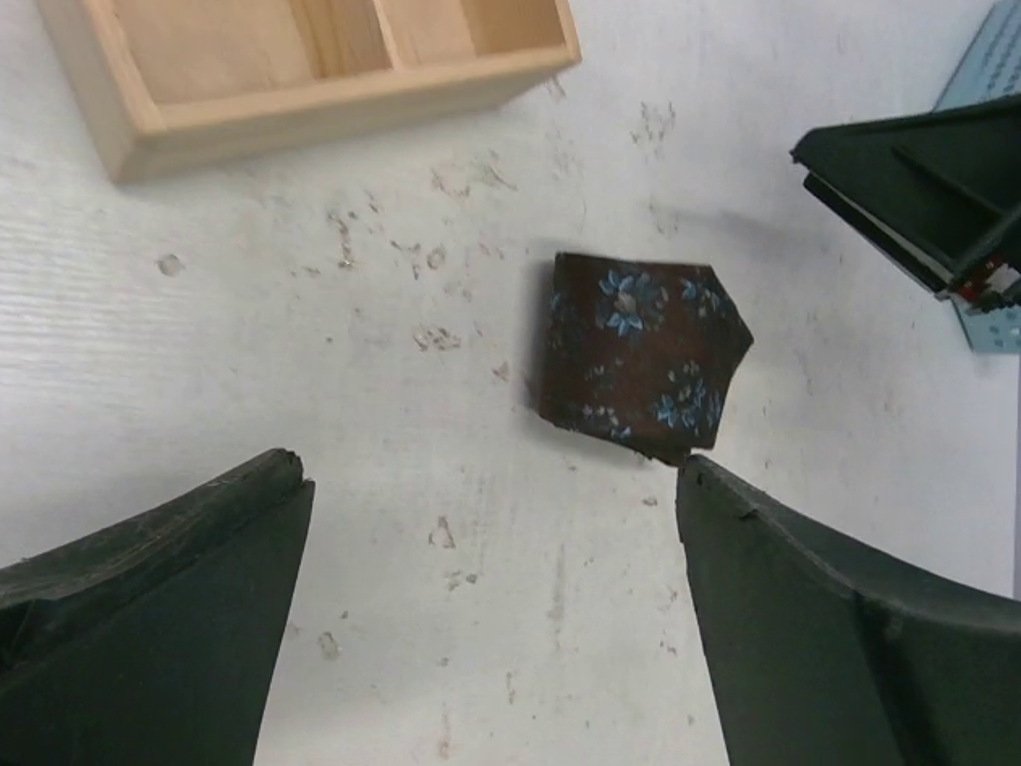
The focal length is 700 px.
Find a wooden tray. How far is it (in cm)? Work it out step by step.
Pixel: (217, 73)
Opposite edges: (73, 85), (533, 85)
Apparent span = 533 - 73 = 460 px
True span ≈ 15.2 cm
Depth = focal length * true span / apparent span = 700 * 15.2 / 460 = 23.1 cm
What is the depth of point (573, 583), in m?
0.327
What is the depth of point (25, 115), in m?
0.202
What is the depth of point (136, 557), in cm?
8.7
